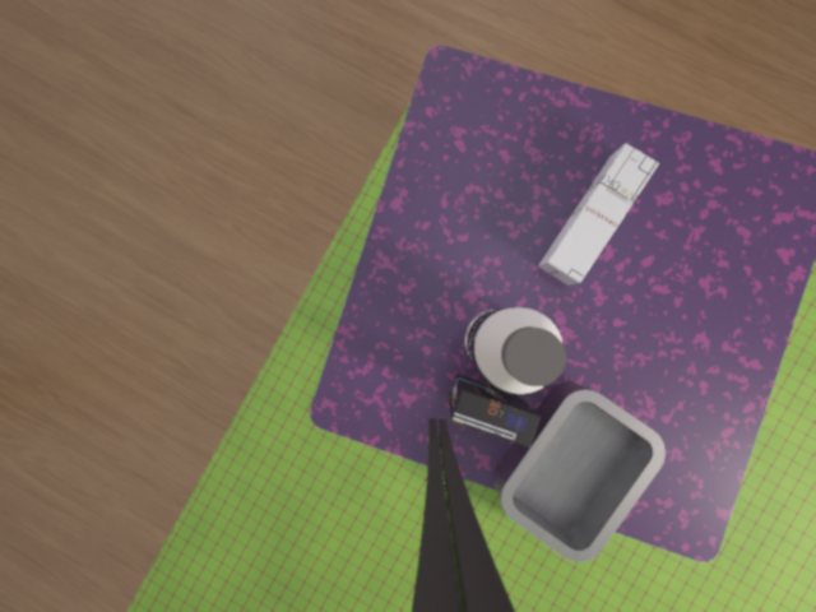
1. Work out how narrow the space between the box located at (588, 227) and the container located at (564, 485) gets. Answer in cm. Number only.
7.6
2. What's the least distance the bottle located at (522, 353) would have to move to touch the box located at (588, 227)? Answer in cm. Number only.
4.2
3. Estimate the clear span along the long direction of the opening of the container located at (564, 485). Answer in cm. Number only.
9.3
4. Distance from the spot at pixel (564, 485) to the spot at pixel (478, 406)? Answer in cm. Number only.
12.2
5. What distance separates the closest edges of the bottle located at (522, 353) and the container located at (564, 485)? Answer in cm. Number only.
3.1
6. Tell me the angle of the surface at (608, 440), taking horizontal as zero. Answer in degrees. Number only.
0
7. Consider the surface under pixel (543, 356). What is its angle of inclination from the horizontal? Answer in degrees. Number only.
0
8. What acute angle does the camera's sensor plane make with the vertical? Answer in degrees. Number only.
86
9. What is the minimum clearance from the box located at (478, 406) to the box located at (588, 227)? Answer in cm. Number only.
9.5
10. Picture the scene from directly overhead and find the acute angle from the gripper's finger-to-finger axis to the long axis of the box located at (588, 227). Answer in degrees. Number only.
56
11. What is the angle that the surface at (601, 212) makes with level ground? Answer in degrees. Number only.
0
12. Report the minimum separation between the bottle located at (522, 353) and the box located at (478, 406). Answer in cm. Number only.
1.0
